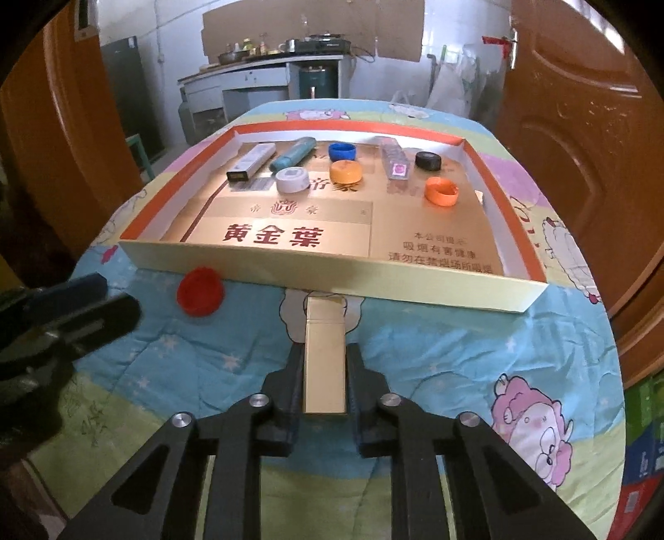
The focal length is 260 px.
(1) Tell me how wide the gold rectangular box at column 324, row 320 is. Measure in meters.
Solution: Maybe 0.018 m.
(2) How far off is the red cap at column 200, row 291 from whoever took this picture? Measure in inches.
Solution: 5.7 in, roughly.
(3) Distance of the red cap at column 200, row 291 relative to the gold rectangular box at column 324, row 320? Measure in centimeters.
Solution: Close to 8.2 cm.
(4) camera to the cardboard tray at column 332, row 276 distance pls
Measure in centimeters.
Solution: The cardboard tray at column 332, row 276 sits about 13.7 cm away.
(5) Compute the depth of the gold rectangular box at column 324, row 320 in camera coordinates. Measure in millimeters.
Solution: About 120 mm.
